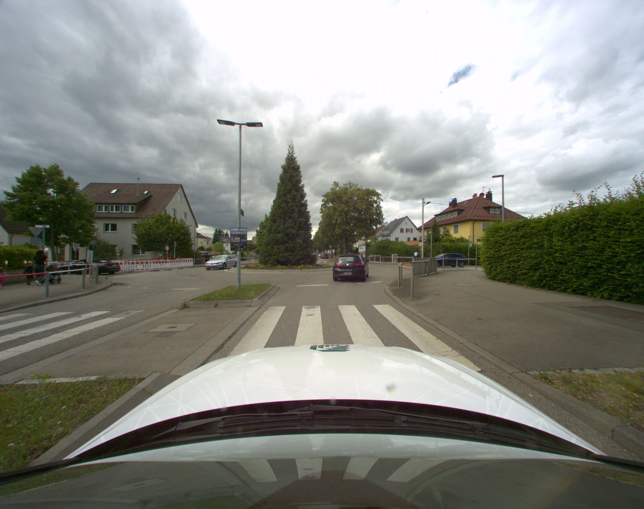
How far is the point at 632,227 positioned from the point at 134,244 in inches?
1746

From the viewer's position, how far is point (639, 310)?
17.8 ft

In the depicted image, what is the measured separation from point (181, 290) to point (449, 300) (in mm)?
10421

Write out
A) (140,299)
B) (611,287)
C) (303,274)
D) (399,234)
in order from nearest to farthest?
(611,287) → (140,299) → (303,274) → (399,234)

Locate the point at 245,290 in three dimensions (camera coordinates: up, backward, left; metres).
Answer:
(-1.34, -8.72, 2.95)

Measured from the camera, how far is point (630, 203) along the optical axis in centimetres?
603

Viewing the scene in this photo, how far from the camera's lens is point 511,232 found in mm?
9919

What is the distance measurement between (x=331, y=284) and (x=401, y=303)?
462 cm

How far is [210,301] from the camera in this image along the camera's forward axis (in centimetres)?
698

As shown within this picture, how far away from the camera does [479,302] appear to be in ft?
22.1

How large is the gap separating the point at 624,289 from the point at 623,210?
197 centimetres

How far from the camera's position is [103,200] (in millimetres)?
34635

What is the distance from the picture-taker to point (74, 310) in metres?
6.91

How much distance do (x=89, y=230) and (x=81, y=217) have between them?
2550 mm

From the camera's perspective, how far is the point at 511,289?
8.44 meters

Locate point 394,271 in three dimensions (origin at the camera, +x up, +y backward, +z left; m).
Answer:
(-1.46, -19.54, -5.54)

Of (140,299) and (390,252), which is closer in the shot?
(140,299)

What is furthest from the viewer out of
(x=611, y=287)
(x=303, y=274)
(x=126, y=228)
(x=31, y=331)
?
(x=126, y=228)

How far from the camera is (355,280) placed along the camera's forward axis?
12830 millimetres

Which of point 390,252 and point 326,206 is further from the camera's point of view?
point 326,206

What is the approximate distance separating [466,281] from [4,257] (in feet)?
72.5

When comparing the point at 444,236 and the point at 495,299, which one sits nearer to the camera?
the point at 495,299

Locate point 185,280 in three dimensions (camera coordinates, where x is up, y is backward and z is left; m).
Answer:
(-1.65, -14.44, 8.42)
